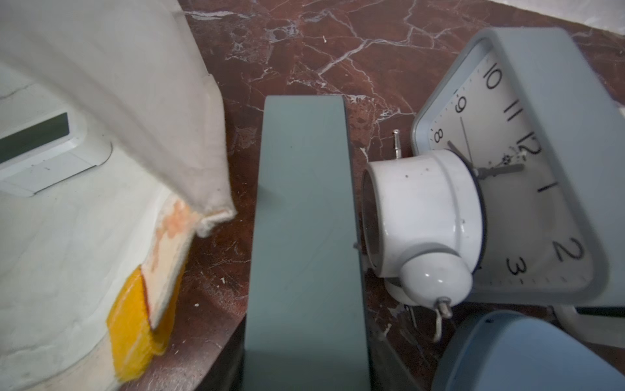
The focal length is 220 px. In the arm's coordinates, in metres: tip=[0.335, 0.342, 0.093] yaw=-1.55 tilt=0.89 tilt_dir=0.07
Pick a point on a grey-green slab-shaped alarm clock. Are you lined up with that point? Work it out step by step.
Grey-green slab-shaped alarm clock: at (300, 220)
Spot straight below the gripper: (306, 321)
Offset right in the picture ≈ -0.001 m
Offset up in the picture ≈ 0.034 m
Picture right, in the arm's axes = (cos(yaw), sin(yaw)) = (cos(-1.55), sin(-1.55)) = (0.021, -1.000)
Picture up, in the arm's axes = (-sin(yaw), cos(yaw)) = (1.000, 0.021)
Move = offset right * picture right + offset up * picture up = -0.001 * (0.021, -1.000) + 0.034 * (1.000, 0.021) = (0.034, 0.002) m
New position = tip + move = (0.335, 0.342) + (0.034, 0.002) = (0.369, 0.344) m
Distance to move = sqrt(0.034^2 + 0.002^2) = 0.034 m
Lined up (within 0.02 m)? 0.034 >= 0.02, so no
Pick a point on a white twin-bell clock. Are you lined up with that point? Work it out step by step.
White twin-bell clock: at (422, 217)
Spot straight below the gripper: (306, 321)
Offset right in the picture ≈ 0.061 m
Offset up in the picture ≈ 0.046 m
Picture right, in the arm's axes = (cos(yaw), sin(yaw)) = (cos(-1.55), sin(-1.55)) = (0.021, -1.000)
Picture up, in the arm's axes = (-sin(yaw), cos(yaw)) = (1.000, 0.021)
Move = offset right * picture right + offset up * picture up = 0.061 * (0.021, -1.000) + 0.046 * (1.000, 0.021) = (0.047, -0.060) m
New position = tip + move = (0.335, 0.342) + (0.047, -0.060) = (0.382, 0.282) m
Distance to move = sqrt(0.047^2 + (-0.060)^2) = 0.076 m
Lined up (within 0.02 m)? 0.076 >= 0.02, so no
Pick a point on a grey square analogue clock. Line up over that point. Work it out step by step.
Grey square analogue clock: at (507, 162)
Spot straight below the gripper: (306, 321)
Offset right in the picture ≈ 0.115 m
Offset up in the picture ≈ 0.077 m
Picture right, in the arm's axes = (cos(yaw), sin(yaw)) = (cos(-1.55), sin(-1.55)) = (0.021, -1.000)
Picture up, in the arm's axes = (-sin(yaw), cos(yaw)) = (1.000, 0.021)
Move = offset right * picture right + offset up * picture up = 0.115 * (0.021, -1.000) + 0.077 * (1.000, 0.021) = (0.079, -0.113) m
New position = tip + move = (0.335, 0.342) + (0.079, -0.113) = (0.414, 0.229) m
Distance to move = sqrt(0.079^2 + (-0.113)^2) = 0.138 m
Already lined up (within 0.02 m)? 0.138 >= 0.02, so no
